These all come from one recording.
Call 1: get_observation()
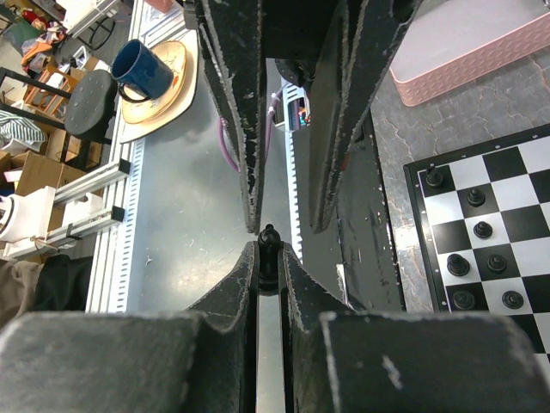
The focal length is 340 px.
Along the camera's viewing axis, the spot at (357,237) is 0.407m out.
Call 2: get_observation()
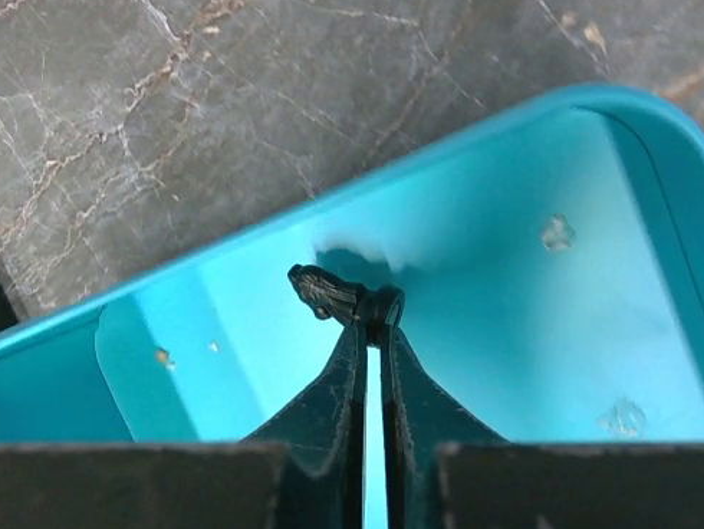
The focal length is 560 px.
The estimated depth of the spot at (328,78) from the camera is 0.158m.
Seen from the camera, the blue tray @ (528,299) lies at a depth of 0.151m.
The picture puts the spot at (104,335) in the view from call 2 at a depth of 0.193m.
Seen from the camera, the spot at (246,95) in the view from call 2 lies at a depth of 0.165m.
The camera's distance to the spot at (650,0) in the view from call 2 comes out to 0.132m.
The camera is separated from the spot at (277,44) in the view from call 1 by 0.142m.
